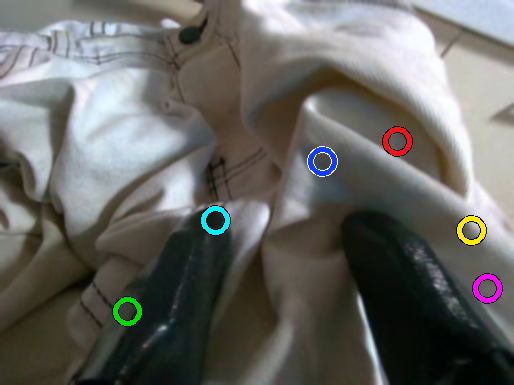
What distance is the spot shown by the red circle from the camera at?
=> roughly 9.4 cm
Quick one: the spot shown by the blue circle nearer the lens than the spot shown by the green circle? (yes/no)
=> no
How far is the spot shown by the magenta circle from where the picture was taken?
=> roughly 8.5 cm
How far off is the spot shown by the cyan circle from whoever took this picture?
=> roughly 9.3 cm
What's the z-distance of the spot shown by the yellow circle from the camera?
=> roughly 8.2 cm
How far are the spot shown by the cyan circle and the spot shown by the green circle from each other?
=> roughly 3.7 cm
